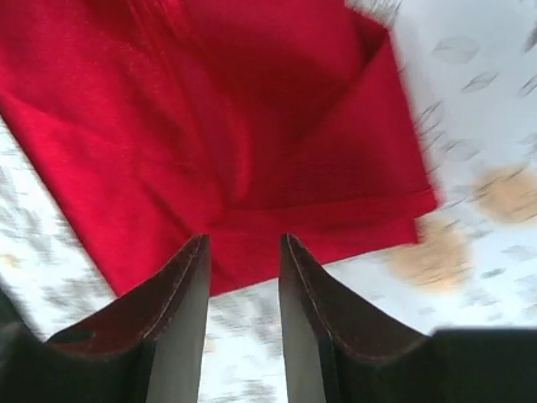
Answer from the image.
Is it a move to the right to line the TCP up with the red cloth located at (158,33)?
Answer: Nope
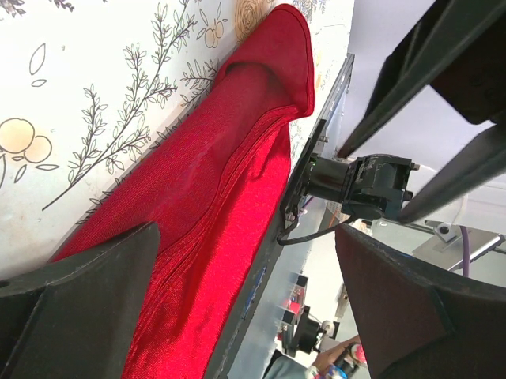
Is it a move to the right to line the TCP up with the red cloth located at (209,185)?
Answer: Nope
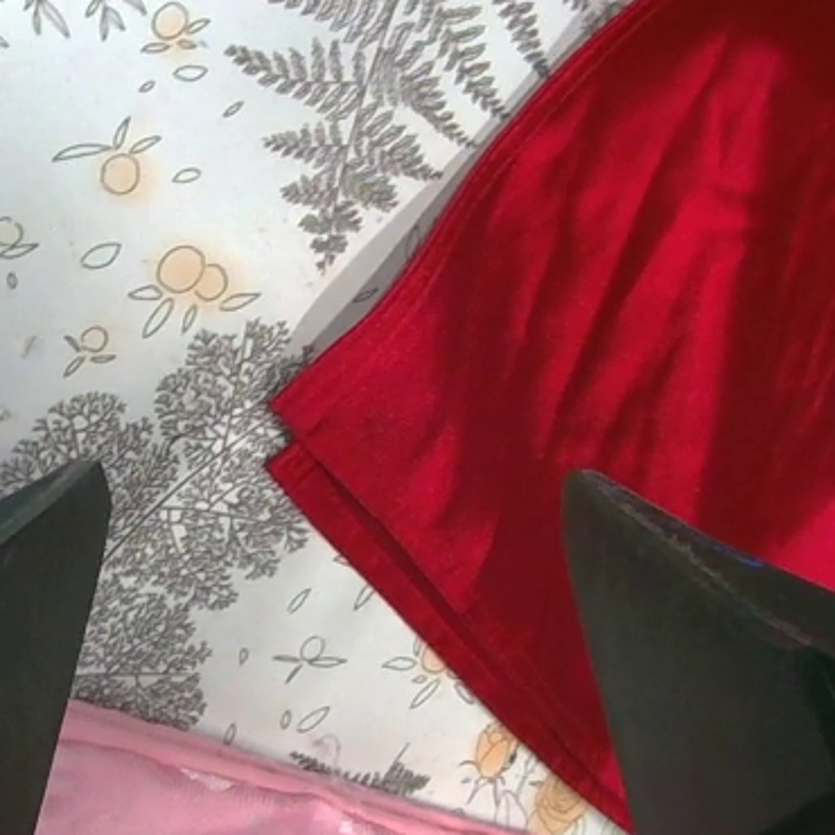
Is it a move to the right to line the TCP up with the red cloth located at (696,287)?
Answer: Yep
